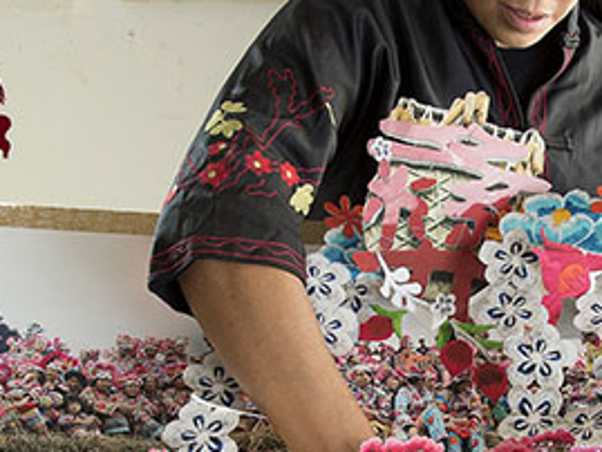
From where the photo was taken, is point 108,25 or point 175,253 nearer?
point 175,253

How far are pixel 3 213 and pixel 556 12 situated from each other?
54cm

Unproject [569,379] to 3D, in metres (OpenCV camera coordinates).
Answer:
(0.24, 0.13, 1.00)

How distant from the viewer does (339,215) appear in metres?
1.09

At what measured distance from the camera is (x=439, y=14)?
117 cm

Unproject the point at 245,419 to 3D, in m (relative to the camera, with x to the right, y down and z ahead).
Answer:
(-0.05, 0.17, 1.03)

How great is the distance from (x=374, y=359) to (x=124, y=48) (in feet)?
2.48

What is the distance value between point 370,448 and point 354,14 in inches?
16.8

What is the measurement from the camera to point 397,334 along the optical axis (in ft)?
3.43

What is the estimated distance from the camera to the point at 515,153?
1098mm

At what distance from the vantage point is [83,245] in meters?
1.11

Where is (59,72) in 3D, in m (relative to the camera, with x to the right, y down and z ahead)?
(-0.31, -0.20, 1.65)

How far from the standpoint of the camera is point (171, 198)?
1.06m

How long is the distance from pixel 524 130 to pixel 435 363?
266mm

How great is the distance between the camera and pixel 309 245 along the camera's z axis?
1.09 m

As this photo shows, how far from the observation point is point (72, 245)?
1.11 meters

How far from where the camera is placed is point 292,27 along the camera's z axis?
3.65ft

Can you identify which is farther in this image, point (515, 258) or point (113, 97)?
point (113, 97)

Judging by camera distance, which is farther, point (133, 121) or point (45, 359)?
point (133, 121)

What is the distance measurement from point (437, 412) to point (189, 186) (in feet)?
0.95
